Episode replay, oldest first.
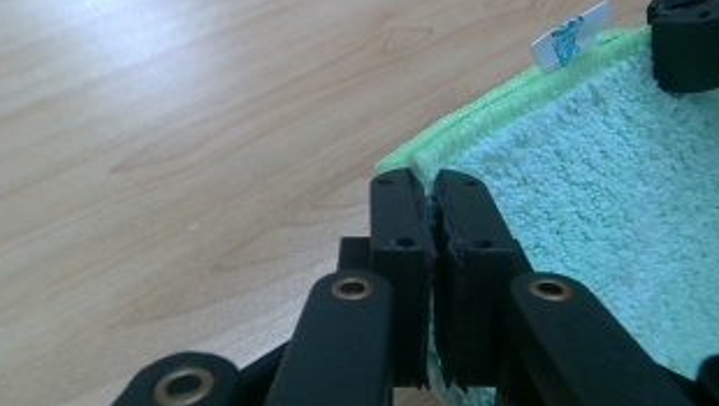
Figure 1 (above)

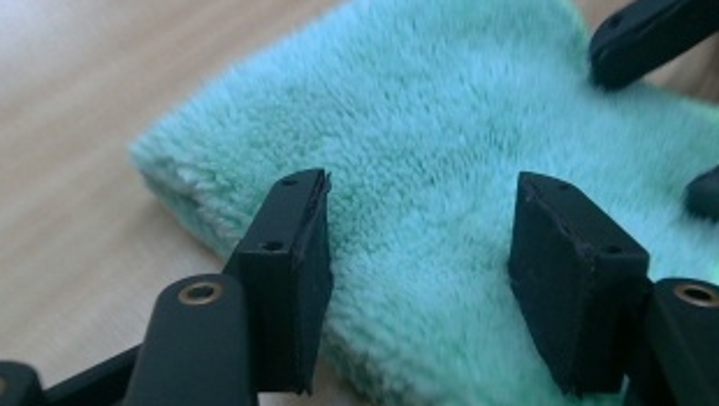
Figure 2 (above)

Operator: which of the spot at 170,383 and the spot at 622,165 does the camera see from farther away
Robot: the spot at 622,165
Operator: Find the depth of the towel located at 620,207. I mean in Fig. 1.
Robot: 11.6cm
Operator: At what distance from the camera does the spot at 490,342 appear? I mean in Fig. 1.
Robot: 8.0cm
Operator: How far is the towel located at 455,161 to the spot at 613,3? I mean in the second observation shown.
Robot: 13.1cm
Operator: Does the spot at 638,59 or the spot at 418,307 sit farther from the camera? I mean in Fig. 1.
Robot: the spot at 638,59
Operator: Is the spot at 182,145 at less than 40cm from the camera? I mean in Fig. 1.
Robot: yes
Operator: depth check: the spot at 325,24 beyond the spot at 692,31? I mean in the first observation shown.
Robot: yes
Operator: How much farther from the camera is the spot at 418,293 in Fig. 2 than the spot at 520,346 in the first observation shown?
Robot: 2.7cm
